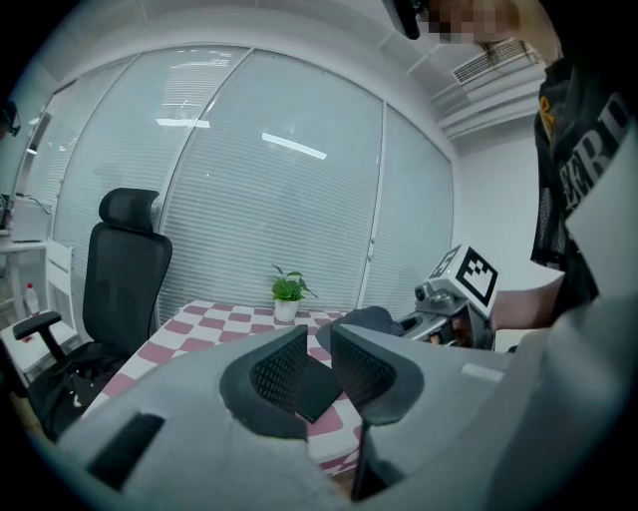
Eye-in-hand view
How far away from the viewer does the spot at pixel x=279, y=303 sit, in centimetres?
56.3 cm
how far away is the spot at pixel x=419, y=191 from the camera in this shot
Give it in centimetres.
102.4 cm
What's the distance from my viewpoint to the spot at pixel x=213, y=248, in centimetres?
59.4 cm
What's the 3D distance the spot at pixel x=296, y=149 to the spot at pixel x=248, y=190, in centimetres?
33.1 cm
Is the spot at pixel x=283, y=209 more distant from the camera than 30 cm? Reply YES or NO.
YES
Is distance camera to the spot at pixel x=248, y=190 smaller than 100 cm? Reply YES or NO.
YES
